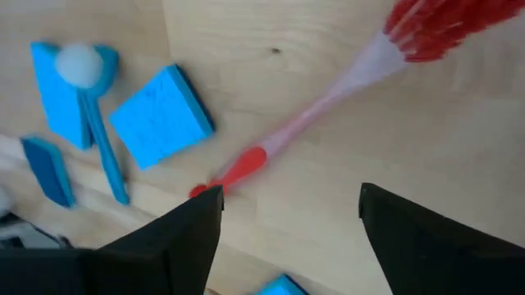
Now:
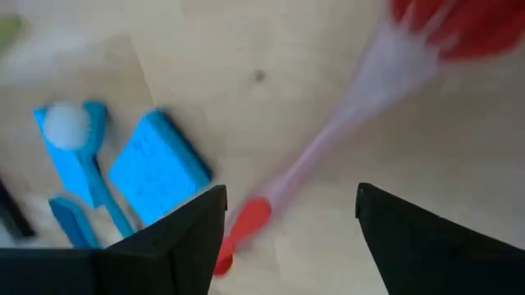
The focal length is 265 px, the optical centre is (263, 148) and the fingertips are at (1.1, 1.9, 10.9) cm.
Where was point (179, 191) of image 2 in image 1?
[182, 138]
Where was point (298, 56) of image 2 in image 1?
[310, 38]
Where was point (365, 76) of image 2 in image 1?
[358, 63]
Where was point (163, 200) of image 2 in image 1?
[164, 145]
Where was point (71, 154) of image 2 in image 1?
[73, 94]
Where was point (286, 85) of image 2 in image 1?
[295, 60]
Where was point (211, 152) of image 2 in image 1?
[217, 107]
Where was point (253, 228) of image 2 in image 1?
[248, 172]
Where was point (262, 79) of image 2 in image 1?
[276, 52]
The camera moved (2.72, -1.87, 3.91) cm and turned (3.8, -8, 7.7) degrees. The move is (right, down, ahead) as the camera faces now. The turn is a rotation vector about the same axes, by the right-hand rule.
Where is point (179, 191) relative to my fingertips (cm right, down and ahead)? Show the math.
In image 1: (182, 138)
Lens distortion: small
Without the rotation = (182, 138) rotated by (-3.8, 8, -7.7) degrees = (221, 164)
Shift in x = 221 - 179 = 42 px
Pixels from centre = 221 - 263 = -42 px
Depth = (focal length * move right - pixels from centre * move ahead) / shift = (265 * 2.72 - (-42) * 3.91) / 42 = (720.8 - (-164.22)) / 42 = 885.02 / 42 = 21.1 cm
Right of the camera = (x - centre x) * depth / focal length = (179 - 263) * 21.1 / 265 = -6.7 cm
Down from the camera = (y - centre y) * depth / focal length = (191 - 148) * 21.1 / 265 = 3.4 cm
From the fingertips = (right, down, depth) - fingertips = (-6.7, 3.4, 21.1) - (1.1, 1.9, 10.9) = (-7.8, 1.5, 10.2) cm
Is that point where the fingertips would close? no
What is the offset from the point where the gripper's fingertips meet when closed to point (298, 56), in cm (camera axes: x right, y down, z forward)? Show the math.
In image 1: (310, 38)
Lens distortion: small
Without the rotation = (310, 38) rotated by (-3.8, 8, -7.7) degrees = (333, 47)
Shift in x = 333 - 298 = 35 px
Pixels from centre = 333 - 263 = 70 px
Depth = (focal length * move right - pixels from centre * move ahead) / shift = (265 * 2.72 - 70 * 3.91) / 35 = (720.8 - 273.7) / 35 = 447.1 / 35 = 12.8 cm
Right of the camera = (x - centre x) * depth / focal length = (298 - 263) * 12.8 / 265 = 1.7 cm
Down from the camera = (y - centre y) * depth / focal length = (56 - 148) * 12.8 / 265 = -4.4 cm
From the fingertips = (right, down, depth) - fingertips = (1.7, -4.4, 12.8) - (1.1, 1.9, 10.9) = (0.6, -6.3, 1.9) cm
Is that point where the fingertips would close? no
